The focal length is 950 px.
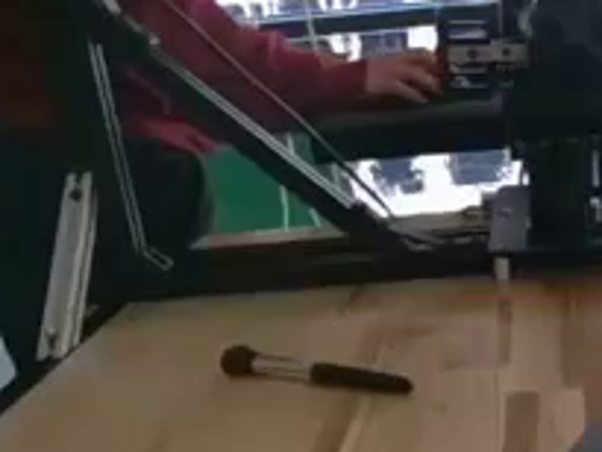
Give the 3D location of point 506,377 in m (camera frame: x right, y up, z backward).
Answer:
(0.122, -0.090, -0.557)

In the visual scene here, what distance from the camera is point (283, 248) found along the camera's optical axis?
2.740 feet

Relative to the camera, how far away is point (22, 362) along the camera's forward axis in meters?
0.727

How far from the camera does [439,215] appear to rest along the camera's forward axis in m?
0.867

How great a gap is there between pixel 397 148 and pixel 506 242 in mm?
446

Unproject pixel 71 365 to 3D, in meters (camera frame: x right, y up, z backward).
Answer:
(-0.149, -0.097, -0.708)

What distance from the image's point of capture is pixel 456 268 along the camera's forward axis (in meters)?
0.755

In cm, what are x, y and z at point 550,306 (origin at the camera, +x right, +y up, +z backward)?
(17.4, -5.6, -65.3)

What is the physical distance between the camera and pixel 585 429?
0.479 m

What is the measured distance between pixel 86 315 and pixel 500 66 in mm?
387

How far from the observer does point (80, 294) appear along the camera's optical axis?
75.5cm

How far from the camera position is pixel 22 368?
0.720 metres

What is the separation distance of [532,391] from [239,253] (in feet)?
1.202

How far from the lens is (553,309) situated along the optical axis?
0.646m

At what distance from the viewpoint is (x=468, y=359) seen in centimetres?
59.1
